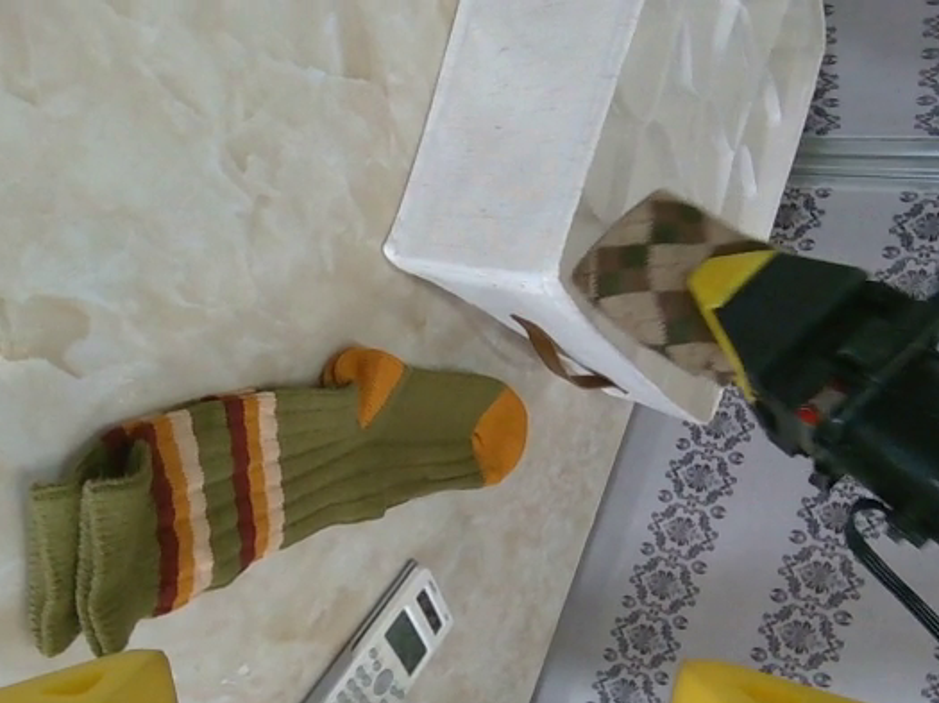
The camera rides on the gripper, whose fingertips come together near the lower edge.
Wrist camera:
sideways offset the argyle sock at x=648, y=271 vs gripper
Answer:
Measured sideways from the fingers, the position of the argyle sock at x=648, y=271 is 10.6 cm to the right.
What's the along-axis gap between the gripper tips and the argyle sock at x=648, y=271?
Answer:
Counting only the direction the gripper points, the argyle sock at x=648, y=271 is ahead of the jaw tips by 26.4 cm.
